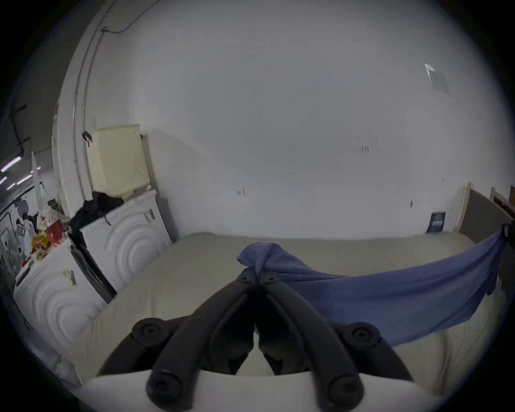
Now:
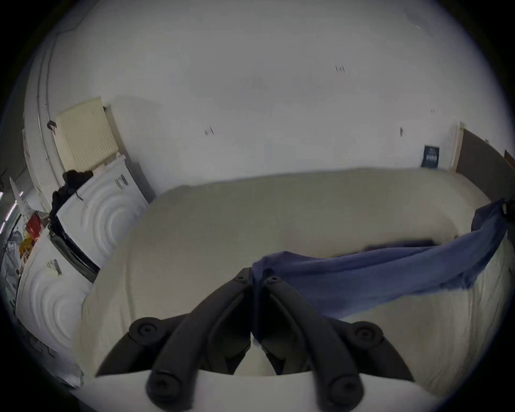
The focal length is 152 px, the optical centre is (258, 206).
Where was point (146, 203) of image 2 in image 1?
[170, 242]
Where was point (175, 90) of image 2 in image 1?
[215, 145]
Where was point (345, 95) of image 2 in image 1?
[367, 175]
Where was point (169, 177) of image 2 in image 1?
[195, 221]
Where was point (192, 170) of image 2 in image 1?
[219, 221]
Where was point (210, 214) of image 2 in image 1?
[236, 272]
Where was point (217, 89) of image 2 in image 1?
[255, 156]
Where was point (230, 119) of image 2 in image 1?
[263, 186]
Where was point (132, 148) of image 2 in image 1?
[163, 184]
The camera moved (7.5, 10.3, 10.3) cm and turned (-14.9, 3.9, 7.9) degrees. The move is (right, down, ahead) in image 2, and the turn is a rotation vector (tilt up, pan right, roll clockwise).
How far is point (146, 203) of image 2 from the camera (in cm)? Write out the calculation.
Same point in image 1: (170, 242)
Lens distortion: too large to triangulate
Depth by eye ≈ 87.4 cm
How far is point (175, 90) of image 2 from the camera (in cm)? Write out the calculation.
Same point in image 1: (215, 145)
Lens distortion: too large to triangulate
Depth by eye ≈ 53.3 cm
